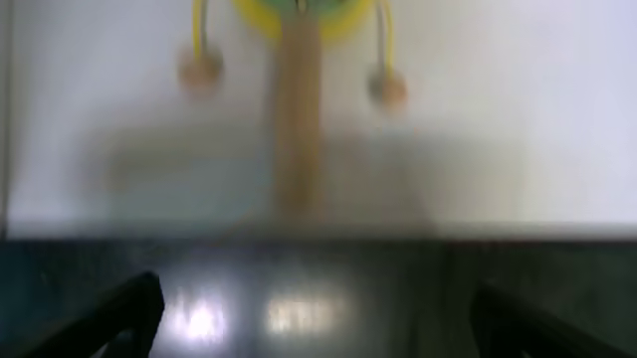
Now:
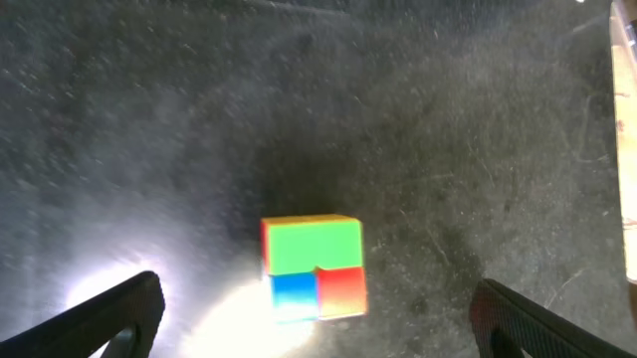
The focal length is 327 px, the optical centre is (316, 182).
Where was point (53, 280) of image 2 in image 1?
out of view
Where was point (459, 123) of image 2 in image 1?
out of view
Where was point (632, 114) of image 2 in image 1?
out of view
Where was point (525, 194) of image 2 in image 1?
out of view
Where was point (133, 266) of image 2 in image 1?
out of view
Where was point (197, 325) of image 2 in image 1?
out of view
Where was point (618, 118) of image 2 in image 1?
out of view
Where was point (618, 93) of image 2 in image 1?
out of view
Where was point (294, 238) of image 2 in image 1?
out of view
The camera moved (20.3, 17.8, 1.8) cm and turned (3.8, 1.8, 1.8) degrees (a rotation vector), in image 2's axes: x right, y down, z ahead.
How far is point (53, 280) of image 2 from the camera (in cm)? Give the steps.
In image 1: out of view, so can't triangulate
Depth by eye: about 18.4 cm
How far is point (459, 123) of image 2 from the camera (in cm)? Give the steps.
In image 1: out of view, so can't triangulate
Depth by eye: about 24.6 cm
